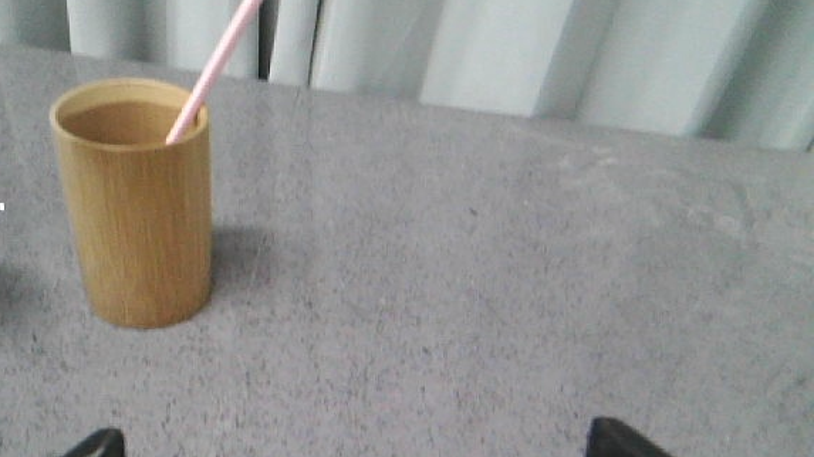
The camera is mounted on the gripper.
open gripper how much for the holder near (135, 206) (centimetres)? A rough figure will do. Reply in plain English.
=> The true width of the holder near (135, 206) is 8 centimetres.
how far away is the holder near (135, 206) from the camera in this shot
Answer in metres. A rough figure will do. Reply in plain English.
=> The distance between the lens and the holder near (135, 206) is 0.37 metres.
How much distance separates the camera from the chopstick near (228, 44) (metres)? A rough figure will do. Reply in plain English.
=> The distance between the lens and the chopstick near (228, 44) is 0.38 metres.
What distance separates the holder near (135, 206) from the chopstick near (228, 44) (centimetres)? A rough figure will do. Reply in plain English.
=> Straight-line distance, the holder near (135, 206) to the chopstick near (228, 44): 10 centimetres.
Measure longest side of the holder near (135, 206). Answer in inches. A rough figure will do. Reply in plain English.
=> In real life, the holder near (135, 206) is about 6 inches long.
